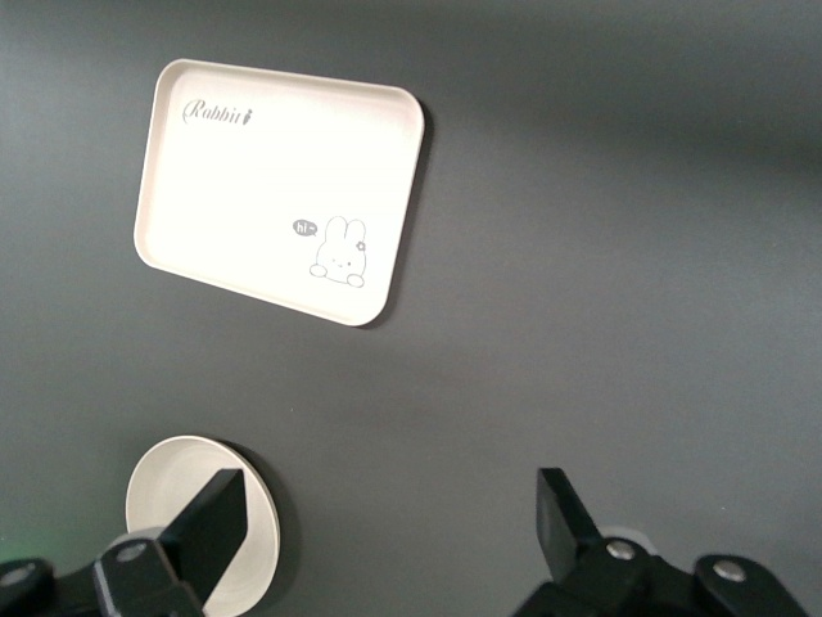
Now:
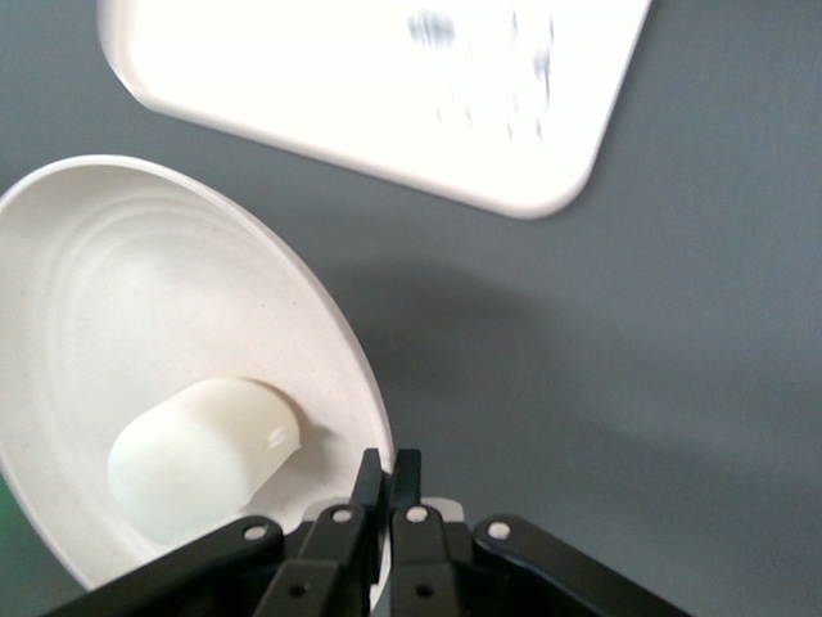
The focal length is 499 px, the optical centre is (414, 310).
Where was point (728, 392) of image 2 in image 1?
[482, 434]
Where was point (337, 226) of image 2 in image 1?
[257, 336]
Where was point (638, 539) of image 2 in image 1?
[446, 542]
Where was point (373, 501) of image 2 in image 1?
on the gripper
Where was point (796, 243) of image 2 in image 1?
[501, 342]
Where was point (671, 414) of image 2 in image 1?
[452, 450]
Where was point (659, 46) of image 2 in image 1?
[418, 238]
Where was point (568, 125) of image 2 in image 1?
[376, 278]
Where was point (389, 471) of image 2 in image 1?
on the gripper
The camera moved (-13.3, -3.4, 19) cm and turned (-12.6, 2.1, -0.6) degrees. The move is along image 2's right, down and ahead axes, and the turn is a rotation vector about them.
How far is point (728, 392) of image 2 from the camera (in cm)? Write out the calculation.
Same point in image 1: (482, 434)
Lens distortion: small
Corrected for the turn = (482, 434) rotated by (12.6, -2.1, 0.6) degrees = (461, 322)
Parallax in x = 461 - 728 = -267 px
Pixels from centre = 461 - 414 = 47 px
Depth = (focal length · move right - pixels from centre · move ahead) / parallax = (499 · (-13.3) - 47 · 19) / (-267) = (-6636.7 - 893) / (-267) = -7529.7 / (-267) = 28.2 cm
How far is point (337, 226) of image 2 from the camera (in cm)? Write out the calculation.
Same point in image 1: (257, 336)
Lens distortion: small
Corrected for the turn = (257, 336) rotated by (12.6, -2.1, 0.6) degrees = (235, 223)
Parallax in x = 235 - 337 = -102 px
Pixels from centre = 235 - 414 = -179 px
Depth = (focal length · move right - pixels from centre · move ahead) / parallax = (499 · (-13.3) - (-179) · 19) / (-102) = (-6636.7 - (-3401)) / (-102) = -3235.7 / (-102) = 31.7 cm
